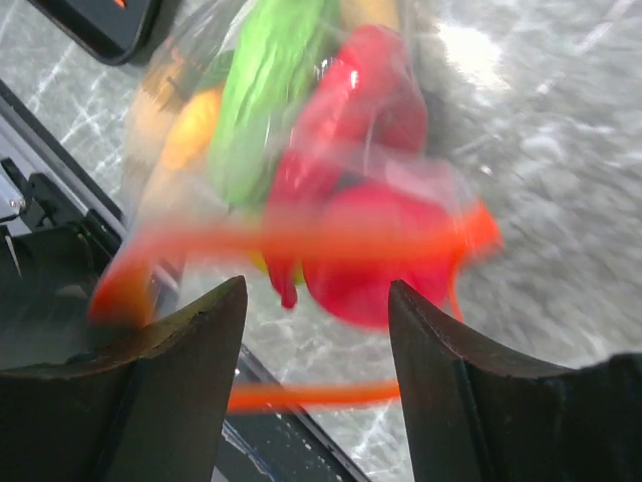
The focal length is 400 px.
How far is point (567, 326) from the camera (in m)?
0.253
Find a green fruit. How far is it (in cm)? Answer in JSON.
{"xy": [286, 34], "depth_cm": 17.3}
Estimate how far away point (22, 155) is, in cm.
44.7
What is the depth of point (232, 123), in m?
0.189
